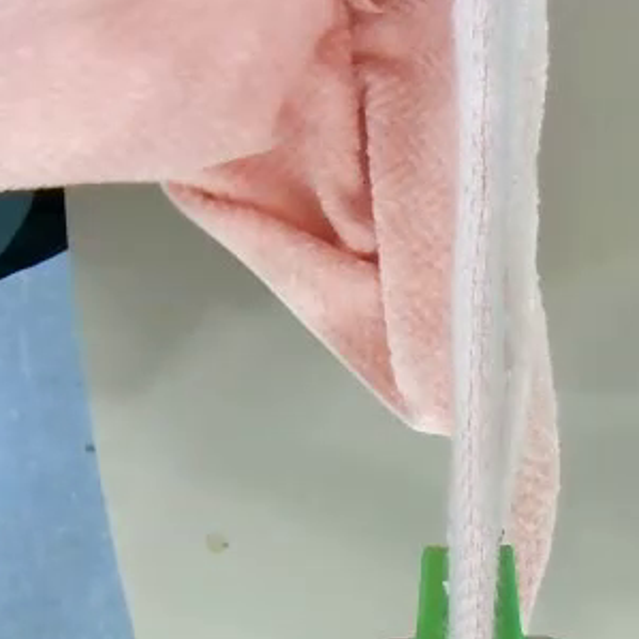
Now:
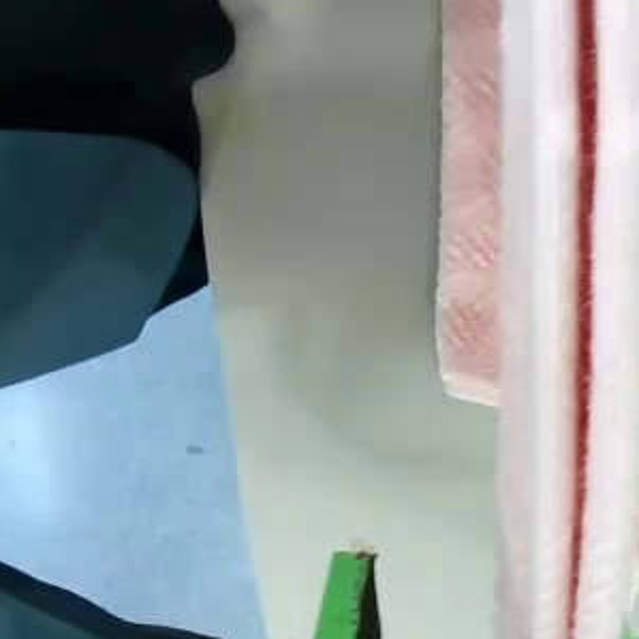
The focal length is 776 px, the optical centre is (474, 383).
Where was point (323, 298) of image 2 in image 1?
[175, 296]
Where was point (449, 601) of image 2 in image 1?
[302, 598]
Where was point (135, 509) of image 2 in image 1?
[37, 507]
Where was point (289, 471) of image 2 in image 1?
[146, 466]
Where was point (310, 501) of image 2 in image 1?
[167, 496]
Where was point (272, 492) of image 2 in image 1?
[131, 487]
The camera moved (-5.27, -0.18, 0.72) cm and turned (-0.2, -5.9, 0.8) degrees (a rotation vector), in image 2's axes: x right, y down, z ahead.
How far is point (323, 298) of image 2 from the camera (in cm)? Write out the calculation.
Same point in image 1: (175, 296)
Lens distortion: too large to triangulate
Estimated depth ≈ 53.1 cm
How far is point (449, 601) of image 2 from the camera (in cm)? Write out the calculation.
Same point in image 1: (302, 598)
Lens distortion: too large to triangulate
Estimated depth ≈ 58.6 cm
